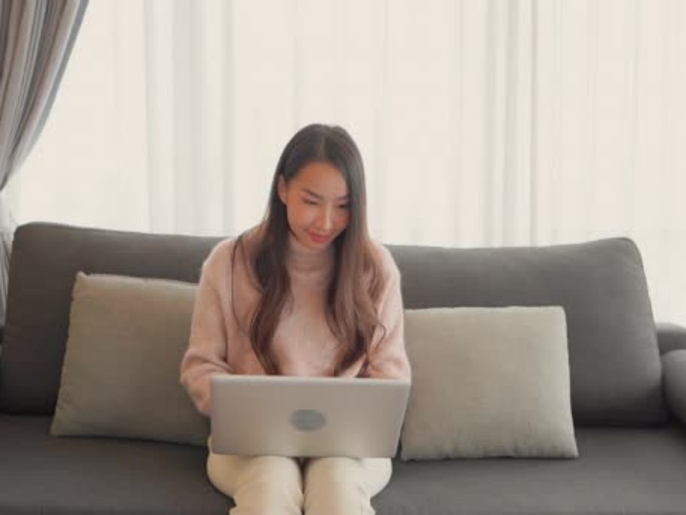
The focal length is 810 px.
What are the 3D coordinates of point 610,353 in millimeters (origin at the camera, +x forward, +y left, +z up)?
(2189, -713, -256)

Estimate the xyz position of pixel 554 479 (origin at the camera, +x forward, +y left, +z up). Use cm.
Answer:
(181, -47, -49)

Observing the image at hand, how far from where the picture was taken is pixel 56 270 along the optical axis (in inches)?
88.1

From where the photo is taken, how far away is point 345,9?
2739mm

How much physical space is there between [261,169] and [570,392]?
125cm

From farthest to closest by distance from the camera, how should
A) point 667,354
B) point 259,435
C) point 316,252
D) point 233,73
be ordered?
point 233,73, point 667,354, point 316,252, point 259,435

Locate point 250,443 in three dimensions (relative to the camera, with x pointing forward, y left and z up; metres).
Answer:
(1.54, 0.18, -0.36)

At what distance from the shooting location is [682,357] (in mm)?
2249

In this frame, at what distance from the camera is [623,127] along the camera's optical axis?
9.28 ft

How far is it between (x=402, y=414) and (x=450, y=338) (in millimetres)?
594

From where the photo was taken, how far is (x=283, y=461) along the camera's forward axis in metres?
1.61

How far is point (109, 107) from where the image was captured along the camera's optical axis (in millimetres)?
2743

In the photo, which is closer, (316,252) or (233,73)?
(316,252)

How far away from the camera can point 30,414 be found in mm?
2183

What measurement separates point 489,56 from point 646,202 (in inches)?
29.5

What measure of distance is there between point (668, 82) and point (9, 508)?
2.44 metres

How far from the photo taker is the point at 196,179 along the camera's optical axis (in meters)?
2.75

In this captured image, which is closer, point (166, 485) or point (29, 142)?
point (166, 485)

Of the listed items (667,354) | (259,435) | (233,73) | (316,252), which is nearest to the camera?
(259,435)

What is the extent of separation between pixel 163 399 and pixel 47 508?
45 cm

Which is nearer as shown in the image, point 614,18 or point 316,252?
point 316,252

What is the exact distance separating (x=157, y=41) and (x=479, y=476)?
178 cm

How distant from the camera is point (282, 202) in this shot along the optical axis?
1873mm
